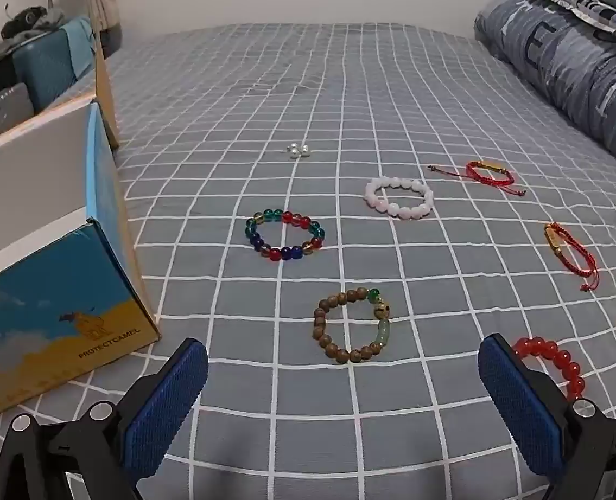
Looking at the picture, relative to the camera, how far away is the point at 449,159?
402 mm

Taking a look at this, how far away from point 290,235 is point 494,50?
1111 mm

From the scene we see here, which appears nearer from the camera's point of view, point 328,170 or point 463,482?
point 463,482

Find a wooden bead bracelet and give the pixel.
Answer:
(352, 334)

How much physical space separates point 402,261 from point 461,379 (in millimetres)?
113

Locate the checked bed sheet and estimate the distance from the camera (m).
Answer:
(345,79), 0.685 m

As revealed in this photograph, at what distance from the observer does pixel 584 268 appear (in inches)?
10.04

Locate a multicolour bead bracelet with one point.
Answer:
(284, 235)

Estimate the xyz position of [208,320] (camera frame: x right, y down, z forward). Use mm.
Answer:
(-75, 52, 237)

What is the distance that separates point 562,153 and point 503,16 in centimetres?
69.0

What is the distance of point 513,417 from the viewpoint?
0.243ft

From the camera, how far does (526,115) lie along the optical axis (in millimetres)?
580

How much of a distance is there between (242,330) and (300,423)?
3.13 inches

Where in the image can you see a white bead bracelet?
(398, 198)

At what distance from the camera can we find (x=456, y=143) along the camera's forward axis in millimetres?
444

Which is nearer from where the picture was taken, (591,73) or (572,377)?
(572,377)

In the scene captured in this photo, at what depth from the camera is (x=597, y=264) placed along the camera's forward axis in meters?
0.257

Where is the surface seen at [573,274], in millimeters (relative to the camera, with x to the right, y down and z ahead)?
(259, 25, 251)

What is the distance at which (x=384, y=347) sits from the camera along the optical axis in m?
0.216

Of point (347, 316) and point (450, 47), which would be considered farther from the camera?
point (450, 47)

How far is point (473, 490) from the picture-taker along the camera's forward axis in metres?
0.136
